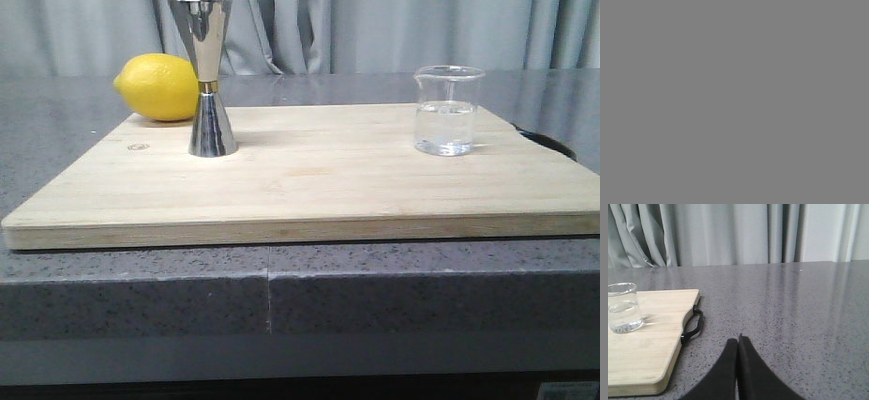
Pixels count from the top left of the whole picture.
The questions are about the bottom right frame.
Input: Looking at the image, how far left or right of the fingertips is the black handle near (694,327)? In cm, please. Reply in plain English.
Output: Something like 7.4 centimeters to the left.
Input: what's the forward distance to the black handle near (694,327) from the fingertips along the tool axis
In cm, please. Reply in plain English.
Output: 19.7 centimeters from the fingertips.
